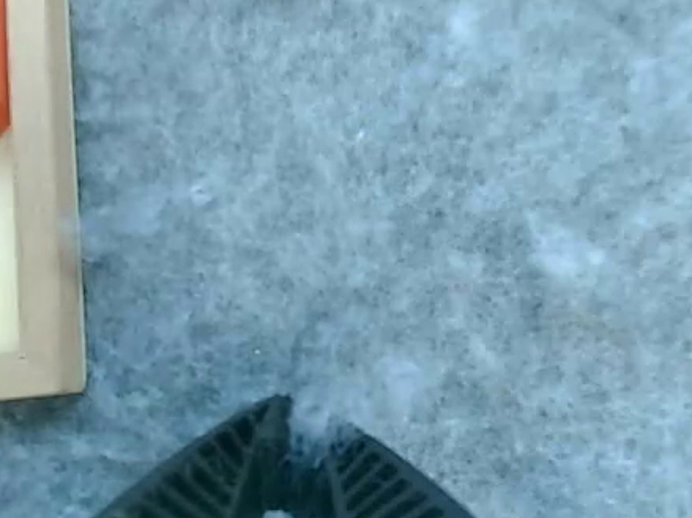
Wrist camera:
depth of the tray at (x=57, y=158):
14.6 centimetres
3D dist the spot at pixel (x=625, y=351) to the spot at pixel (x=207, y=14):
10.7 centimetres
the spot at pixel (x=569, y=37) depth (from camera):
13.9 centimetres
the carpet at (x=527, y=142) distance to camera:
13.7 centimetres
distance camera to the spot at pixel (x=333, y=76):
14.5 centimetres
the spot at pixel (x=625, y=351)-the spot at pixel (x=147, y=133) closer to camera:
The spot at pixel (x=625, y=351)
